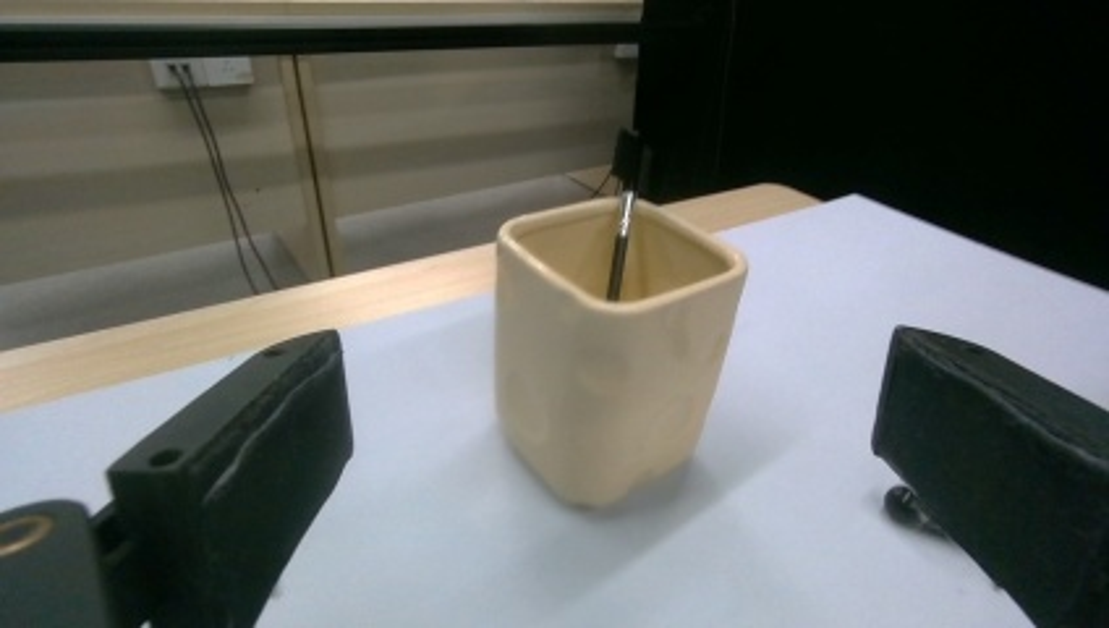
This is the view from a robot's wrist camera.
Q: Verify: width of the cup > 20 centimeters? Answer yes or no.
A: no
Q: Could you tell me how long the cup is in the real world? [cm] Roughly is fine.
A: 14 centimeters
Q: Which of the two, the cup or the thin brush, is further from the camera?
A: the thin brush
